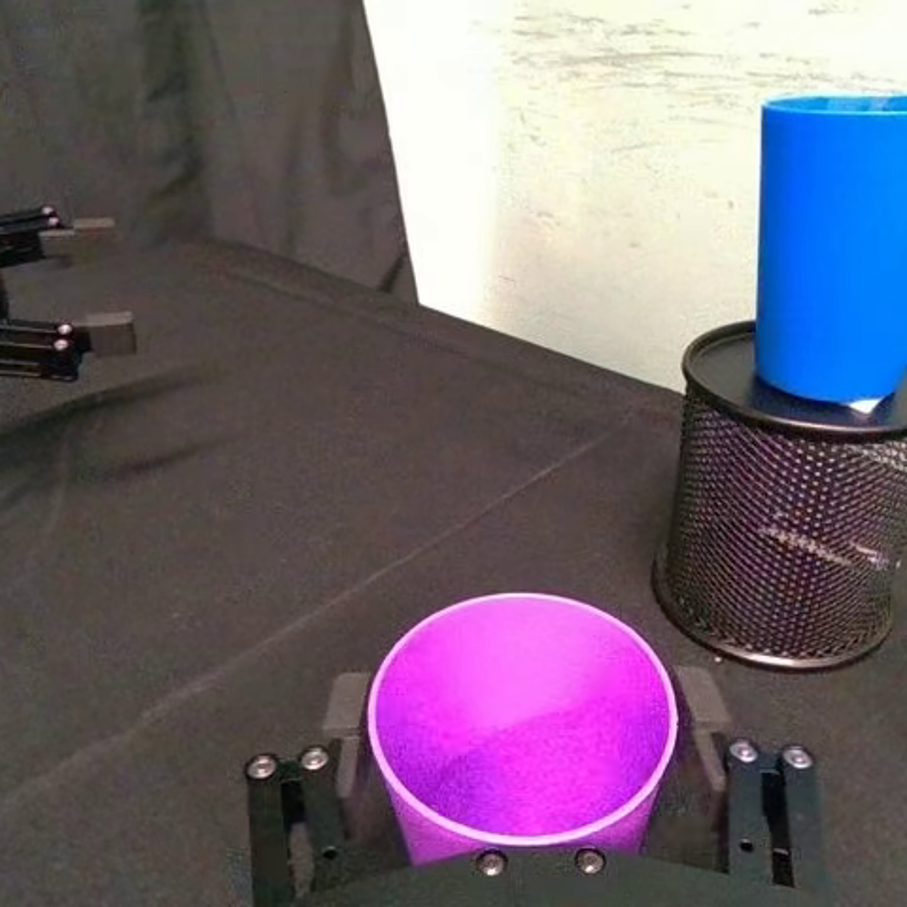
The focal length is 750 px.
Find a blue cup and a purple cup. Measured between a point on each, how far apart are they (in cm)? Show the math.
Blue cup: at (873, 180), depth ≈ 18.8 cm
Purple cup: at (526, 717), depth ≈ 17.2 cm
Gap in the image plane ≈ 15.9 cm
Depth gap = 18.8 - 17.2 = 1.6 cm
Straight-line distance = sqrt(gap in the image plane^2 + depth gap^2) = sqrt(15.9^2 + 1.6^2) = 16.0 cm
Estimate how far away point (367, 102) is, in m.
0.82
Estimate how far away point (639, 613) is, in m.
0.29
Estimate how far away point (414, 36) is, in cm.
88.6
